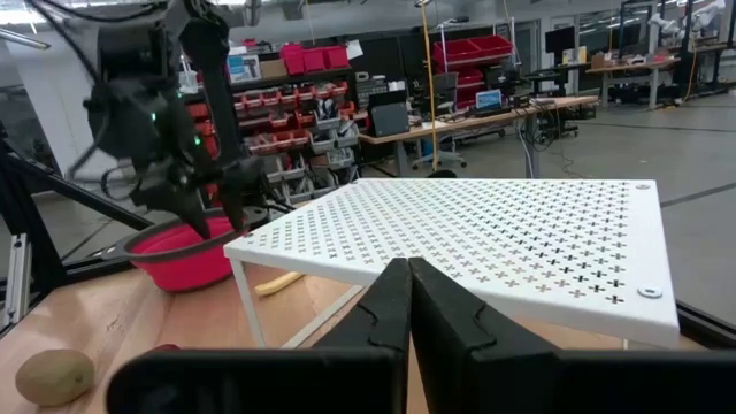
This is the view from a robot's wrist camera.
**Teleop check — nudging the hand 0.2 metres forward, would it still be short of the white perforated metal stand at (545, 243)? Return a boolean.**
False

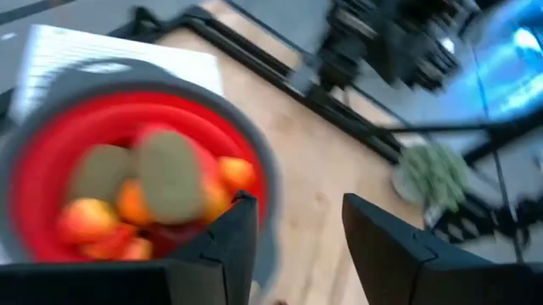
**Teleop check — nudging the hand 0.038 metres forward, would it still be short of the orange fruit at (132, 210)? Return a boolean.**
True

